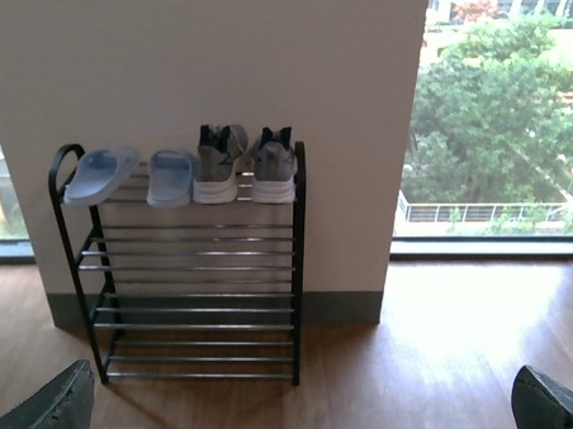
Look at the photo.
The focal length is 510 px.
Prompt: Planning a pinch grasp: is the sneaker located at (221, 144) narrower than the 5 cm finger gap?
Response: no

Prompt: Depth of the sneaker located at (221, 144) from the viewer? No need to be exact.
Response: 94 cm

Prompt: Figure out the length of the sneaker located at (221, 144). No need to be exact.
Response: 15 cm

